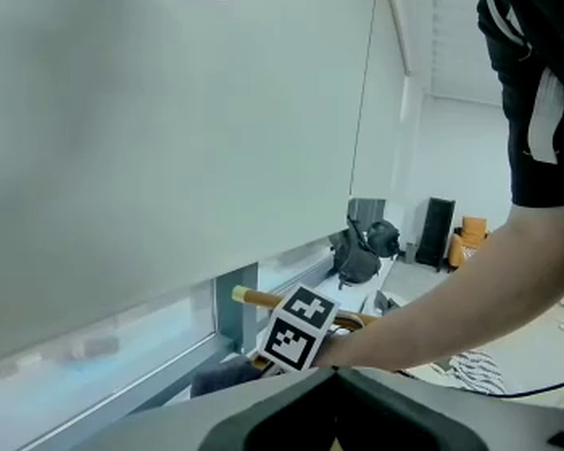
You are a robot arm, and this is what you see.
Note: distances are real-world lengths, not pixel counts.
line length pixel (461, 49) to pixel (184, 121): 11.6 ft
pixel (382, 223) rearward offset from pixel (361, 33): 3.7 ft
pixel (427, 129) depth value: 10.9 ft
